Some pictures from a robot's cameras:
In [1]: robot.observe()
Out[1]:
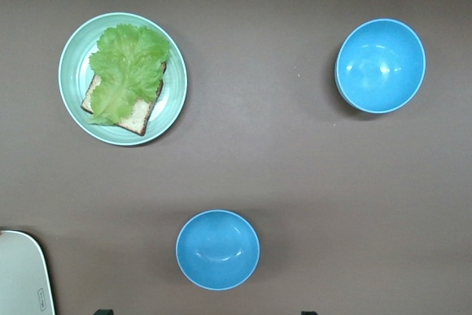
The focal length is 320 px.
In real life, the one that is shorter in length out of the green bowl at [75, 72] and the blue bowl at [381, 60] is the blue bowl.
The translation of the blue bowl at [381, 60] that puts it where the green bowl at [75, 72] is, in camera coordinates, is 0.491 meters to the left, 0.022 meters down and 0.005 meters back.
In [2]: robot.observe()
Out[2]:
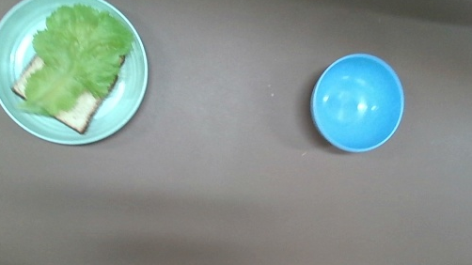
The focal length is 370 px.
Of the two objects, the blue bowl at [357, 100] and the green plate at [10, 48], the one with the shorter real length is the blue bowl.
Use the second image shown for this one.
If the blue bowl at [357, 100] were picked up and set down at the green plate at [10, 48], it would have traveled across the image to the left.
